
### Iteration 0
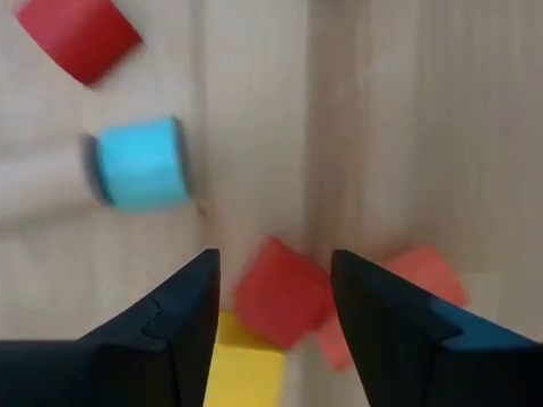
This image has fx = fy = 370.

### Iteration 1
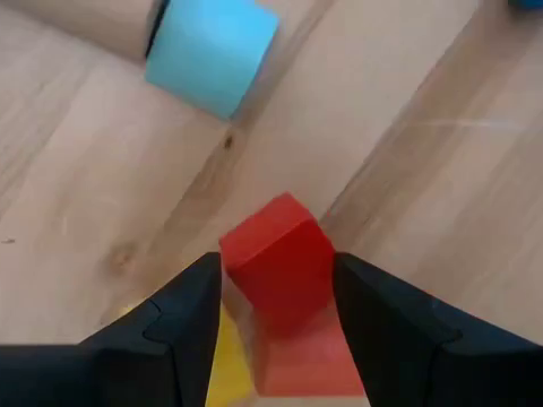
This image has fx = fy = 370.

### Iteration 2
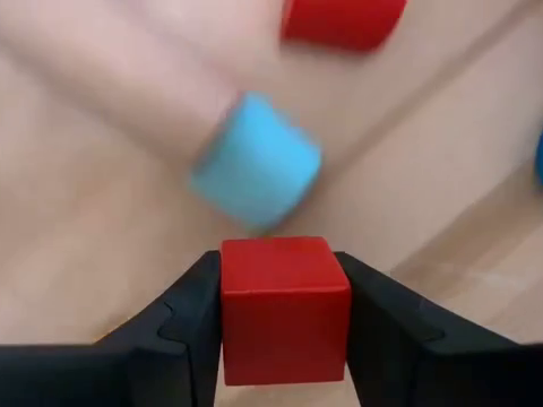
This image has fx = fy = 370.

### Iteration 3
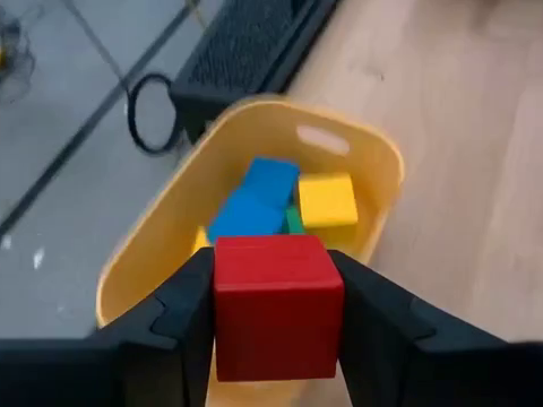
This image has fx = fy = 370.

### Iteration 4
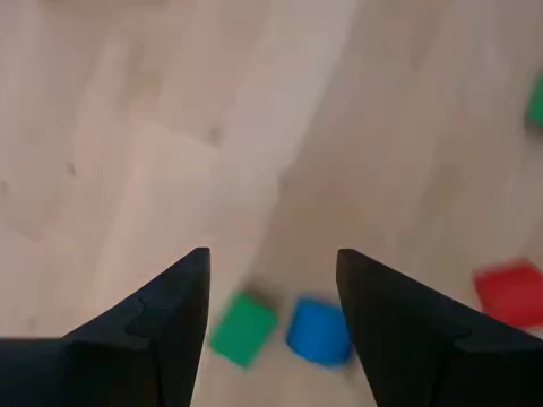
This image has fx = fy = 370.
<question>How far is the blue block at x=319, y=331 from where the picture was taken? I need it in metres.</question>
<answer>0.209 metres</answer>
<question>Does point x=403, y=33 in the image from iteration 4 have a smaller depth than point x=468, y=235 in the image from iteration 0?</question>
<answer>no</answer>
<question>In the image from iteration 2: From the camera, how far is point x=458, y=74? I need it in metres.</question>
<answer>0.125 metres</answer>
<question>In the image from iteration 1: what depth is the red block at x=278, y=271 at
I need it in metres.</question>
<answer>0.112 metres</answer>
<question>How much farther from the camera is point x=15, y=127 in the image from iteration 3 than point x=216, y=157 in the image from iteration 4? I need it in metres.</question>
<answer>1.287 metres</answer>
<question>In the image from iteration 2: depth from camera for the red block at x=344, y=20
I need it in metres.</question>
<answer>0.101 metres</answer>
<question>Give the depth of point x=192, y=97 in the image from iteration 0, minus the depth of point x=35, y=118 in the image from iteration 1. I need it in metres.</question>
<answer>0.039 metres</answer>
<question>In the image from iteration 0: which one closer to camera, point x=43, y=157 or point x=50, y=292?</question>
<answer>point x=43, y=157</answer>
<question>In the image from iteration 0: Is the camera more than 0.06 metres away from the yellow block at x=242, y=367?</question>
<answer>yes</answer>
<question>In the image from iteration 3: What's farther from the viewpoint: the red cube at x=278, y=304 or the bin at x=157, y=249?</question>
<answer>the bin</answer>
